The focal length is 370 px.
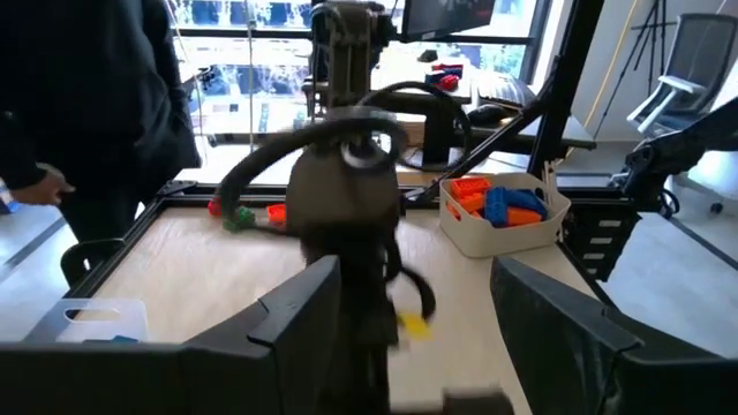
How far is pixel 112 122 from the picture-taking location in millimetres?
734

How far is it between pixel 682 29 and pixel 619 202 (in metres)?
2.30

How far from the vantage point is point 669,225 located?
2.26 meters

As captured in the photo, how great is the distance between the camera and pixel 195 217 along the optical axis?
69.3cm

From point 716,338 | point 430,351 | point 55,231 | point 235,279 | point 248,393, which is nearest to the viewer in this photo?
point 248,393

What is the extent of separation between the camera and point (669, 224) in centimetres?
227.6

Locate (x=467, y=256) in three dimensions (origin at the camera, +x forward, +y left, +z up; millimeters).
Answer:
(619, -157, -75)

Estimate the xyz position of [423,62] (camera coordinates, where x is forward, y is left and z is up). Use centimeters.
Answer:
(131.7, -18.1, 52.5)

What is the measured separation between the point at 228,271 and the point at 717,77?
2.87 m

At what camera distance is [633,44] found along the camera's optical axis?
287.2cm

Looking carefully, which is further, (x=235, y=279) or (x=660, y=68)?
(x=660, y=68)

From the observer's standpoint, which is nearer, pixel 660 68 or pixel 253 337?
pixel 253 337

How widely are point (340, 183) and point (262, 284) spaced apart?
0.39m

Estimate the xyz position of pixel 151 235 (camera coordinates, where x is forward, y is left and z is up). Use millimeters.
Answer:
(639, 381, -42)

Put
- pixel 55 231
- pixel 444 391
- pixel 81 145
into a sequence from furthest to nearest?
pixel 55 231 > pixel 81 145 > pixel 444 391

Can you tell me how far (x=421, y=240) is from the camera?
2.150 feet

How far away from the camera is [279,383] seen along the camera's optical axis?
6.3 centimetres

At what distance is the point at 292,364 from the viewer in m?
0.07

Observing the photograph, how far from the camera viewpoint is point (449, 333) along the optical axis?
480 mm

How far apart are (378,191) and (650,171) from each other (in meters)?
0.74

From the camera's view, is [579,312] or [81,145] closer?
[579,312]

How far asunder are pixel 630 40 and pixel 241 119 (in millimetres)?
3232

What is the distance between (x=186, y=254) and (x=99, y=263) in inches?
4.63
